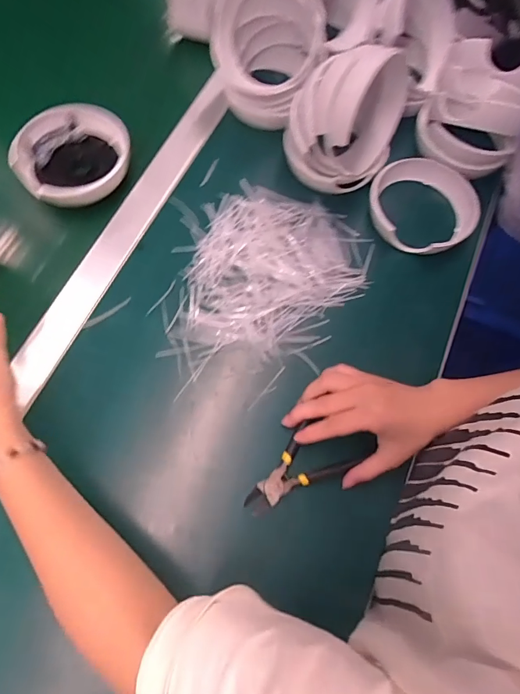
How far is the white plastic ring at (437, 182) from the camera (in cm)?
48.2
